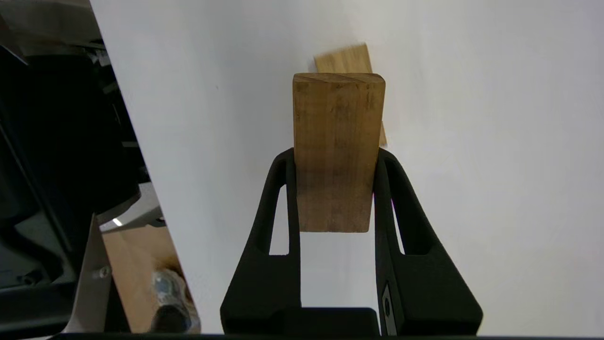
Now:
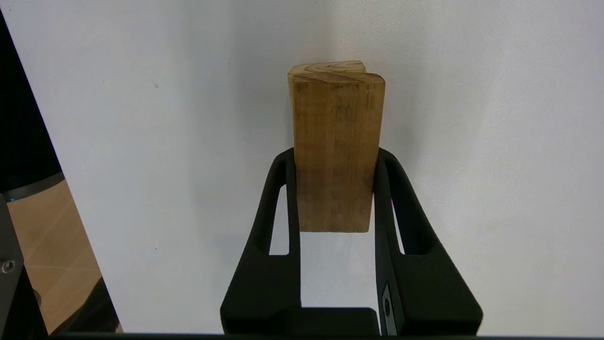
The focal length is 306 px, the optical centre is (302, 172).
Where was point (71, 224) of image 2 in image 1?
hidden
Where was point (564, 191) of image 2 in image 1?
[558, 133]
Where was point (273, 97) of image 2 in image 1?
hidden
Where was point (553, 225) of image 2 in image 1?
[558, 166]
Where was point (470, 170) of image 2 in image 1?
[475, 128]
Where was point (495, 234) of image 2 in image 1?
[510, 183]
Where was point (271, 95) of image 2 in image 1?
hidden
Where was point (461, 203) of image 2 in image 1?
[474, 159]
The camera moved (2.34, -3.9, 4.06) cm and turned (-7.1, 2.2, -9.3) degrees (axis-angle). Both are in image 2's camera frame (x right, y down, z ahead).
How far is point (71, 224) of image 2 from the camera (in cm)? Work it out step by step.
Same point in image 1: hidden, so can't triangulate
Depth by eye ≈ 121.7 cm
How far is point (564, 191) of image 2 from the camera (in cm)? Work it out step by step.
Same point in image 1: (558, 133)
Lens distortion: small
Without the rotation = (558, 133) rotated by (7.1, -2.2, 9.3) degrees = (548, 136)
Disparity in y = 136 − 191 = -55 px
Pixels from centre = 136 − 172 = -36 px
Depth = (focal length × move down − pixels from centre × move ahead) / disparity = (306 × (-3.9) − (-36) × 4.06) / (-55) = (-1193.4 − (-146.16)) / (-55) = -1047.24 / (-55) = 19.0 cm
